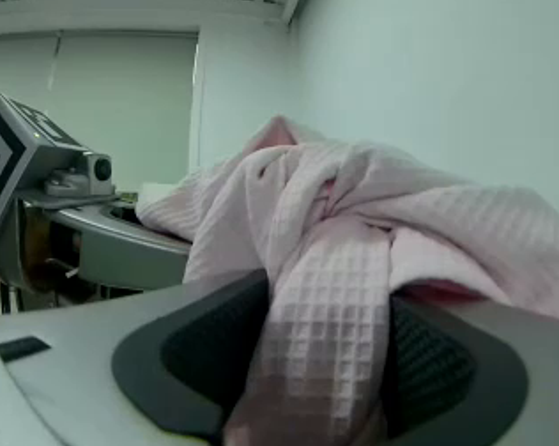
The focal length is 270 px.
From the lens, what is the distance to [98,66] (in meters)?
2.479

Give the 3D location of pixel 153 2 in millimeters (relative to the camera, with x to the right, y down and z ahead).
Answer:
(-1558, -2305, 2214)

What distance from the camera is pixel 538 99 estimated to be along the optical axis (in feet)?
1.231

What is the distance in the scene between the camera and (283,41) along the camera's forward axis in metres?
2.570

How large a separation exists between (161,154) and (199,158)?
503mm

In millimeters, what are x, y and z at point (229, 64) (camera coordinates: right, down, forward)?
(-606, -1663, 2534)

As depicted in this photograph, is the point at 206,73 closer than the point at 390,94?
No

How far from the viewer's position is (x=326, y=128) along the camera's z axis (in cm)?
172.6

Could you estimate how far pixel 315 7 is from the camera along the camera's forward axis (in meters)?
1.827

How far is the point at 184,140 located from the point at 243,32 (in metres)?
1.400

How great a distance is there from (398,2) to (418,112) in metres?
0.539

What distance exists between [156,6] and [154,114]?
1246 mm

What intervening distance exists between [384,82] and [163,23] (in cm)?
277.9

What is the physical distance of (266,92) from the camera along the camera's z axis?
2613 millimetres

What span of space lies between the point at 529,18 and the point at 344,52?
121.8 centimetres

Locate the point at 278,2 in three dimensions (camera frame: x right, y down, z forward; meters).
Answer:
(-0.101, -2.512, 2.395)

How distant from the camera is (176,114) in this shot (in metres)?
2.716

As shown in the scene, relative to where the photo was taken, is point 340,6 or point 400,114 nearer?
point 400,114

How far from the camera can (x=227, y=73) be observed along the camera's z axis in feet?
8.355

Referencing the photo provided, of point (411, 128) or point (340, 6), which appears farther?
point (340, 6)

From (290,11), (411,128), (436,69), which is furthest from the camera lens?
(290,11)

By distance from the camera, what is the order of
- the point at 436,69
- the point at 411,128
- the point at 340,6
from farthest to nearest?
the point at 340,6
the point at 411,128
the point at 436,69

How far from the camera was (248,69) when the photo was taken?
2.564 meters
